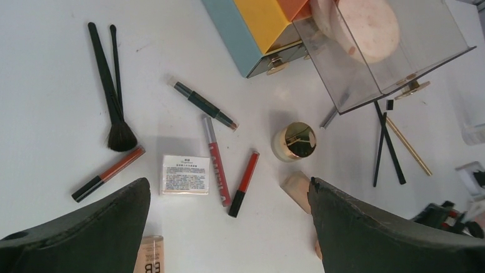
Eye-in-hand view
### To bring the gold-lidded jar toward the BB bottle seen at [148, 266], should the gripper drag it rightward in the image?
no

### Would you agree or disagree with calling it a mistake to say the gold-lidded jar is right of the gripper from the camera's view?
disagree

### Is nudging the BB bottle seen at [148, 266] to the left in the camera frame the way to close the gap between it and the gripper?
no

### Turn the image upside down: which of the gold-lidded jar or the BB bottle seen at [148, 266] would now appear higher?
the BB bottle

### Which of the gold-lidded jar or the BB bottle seen at [148, 266] would a wiper moving upward from the image's bottom border reach sooner?
the BB bottle

